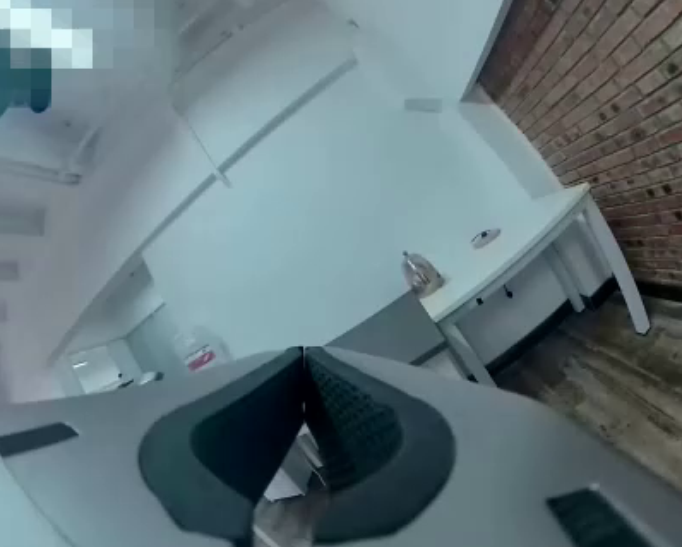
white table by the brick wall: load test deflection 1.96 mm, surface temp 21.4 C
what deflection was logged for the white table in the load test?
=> The logged deflection was 1.96 mm.
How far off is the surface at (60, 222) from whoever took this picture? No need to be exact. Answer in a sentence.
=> I'd say 195 cm.
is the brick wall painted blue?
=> No, it's reddish-brown.
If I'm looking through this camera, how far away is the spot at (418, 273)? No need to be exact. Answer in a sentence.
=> The camera is 115 cm from the spot at (418, 273).
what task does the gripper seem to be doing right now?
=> Unclear, nothing visibly being handled
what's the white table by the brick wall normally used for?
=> It's used for holding things at a handy height.
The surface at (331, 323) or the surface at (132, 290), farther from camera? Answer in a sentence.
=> I think the surface at (132, 290).
